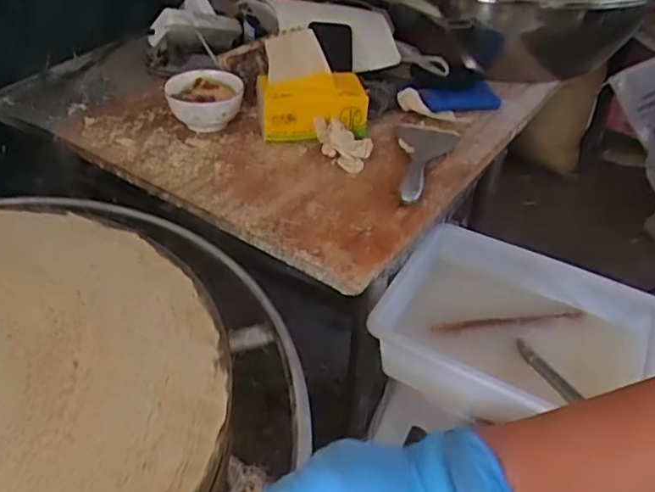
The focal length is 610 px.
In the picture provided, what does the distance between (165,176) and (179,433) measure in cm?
44.1

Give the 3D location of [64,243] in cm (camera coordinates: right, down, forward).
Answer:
(-30.6, -0.3, 71.0)

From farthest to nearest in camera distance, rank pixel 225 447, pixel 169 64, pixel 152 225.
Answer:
1. pixel 169 64
2. pixel 152 225
3. pixel 225 447

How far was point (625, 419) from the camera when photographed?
14.48 inches

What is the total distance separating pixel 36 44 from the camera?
1.19m

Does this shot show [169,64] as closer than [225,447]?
No

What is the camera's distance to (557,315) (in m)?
0.92

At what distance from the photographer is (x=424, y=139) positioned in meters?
0.95

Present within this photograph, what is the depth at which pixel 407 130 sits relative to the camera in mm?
964

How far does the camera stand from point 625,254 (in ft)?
4.89

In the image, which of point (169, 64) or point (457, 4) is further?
point (169, 64)

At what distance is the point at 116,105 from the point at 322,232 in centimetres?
51.7

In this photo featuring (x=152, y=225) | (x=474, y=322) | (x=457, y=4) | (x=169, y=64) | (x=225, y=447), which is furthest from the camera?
(x=169, y=64)

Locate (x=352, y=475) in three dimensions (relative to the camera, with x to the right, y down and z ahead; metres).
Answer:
(0.014, 0.123, 0.330)

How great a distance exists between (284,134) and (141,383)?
486mm

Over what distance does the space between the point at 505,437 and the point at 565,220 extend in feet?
4.64

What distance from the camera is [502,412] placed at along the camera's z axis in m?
0.81

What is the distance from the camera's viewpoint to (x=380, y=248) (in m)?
0.74

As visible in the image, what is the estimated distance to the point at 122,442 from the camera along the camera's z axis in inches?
20.25

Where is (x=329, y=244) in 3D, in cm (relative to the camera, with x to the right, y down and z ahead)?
(0.2, -0.2, 74.9)

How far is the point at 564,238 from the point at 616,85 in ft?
1.40

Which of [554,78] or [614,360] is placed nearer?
[614,360]

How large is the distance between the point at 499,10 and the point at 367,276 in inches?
21.29
